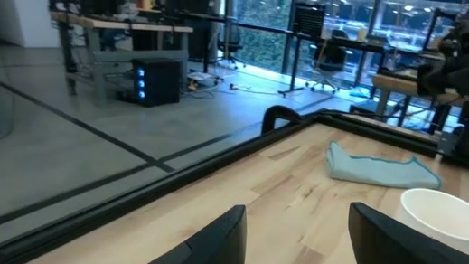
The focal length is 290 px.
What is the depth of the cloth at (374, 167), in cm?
53.5
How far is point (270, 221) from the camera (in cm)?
38.5
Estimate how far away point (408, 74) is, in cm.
200.1
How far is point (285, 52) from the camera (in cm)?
471.7
